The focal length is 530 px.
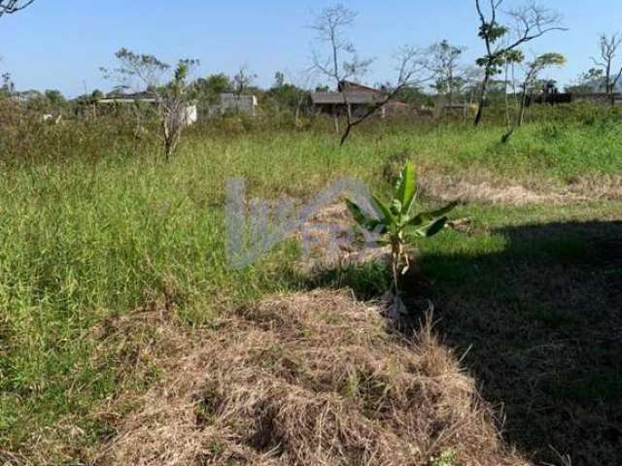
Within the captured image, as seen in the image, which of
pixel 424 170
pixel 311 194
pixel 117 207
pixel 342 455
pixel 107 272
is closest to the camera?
pixel 342 455

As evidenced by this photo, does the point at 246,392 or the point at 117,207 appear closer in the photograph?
the point at 246,392

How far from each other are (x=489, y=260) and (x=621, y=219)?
2.52 m

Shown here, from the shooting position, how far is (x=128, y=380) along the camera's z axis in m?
2.59

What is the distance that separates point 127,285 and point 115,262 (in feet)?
0.65

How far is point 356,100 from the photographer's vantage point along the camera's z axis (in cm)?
1981

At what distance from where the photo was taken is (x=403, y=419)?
2.40 metres

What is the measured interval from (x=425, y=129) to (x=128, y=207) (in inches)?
427

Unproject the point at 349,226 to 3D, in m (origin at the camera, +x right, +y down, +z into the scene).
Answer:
(0.41, -0.07, 5.64)

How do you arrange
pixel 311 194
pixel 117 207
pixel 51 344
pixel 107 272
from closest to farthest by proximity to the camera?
pixel 51 344, pixel 107 272, pixel 117 207, pixel 311 194

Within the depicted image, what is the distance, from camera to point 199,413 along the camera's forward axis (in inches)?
97.3

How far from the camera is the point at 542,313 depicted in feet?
11.6

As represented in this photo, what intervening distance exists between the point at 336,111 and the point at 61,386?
635 inches

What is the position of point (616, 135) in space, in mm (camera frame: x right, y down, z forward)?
(7099, -2268, 12312)

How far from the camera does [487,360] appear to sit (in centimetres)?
302

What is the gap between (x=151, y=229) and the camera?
3680 mm

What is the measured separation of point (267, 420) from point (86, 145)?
232 inches

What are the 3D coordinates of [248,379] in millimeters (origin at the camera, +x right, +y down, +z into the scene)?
(-309, 720, 2611)

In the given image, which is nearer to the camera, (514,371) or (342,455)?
(342,455)

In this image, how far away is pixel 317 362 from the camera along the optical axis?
2.71 metres

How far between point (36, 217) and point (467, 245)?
357 cm

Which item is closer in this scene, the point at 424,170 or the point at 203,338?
the point at 203,338

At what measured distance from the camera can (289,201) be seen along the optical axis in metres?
6.65
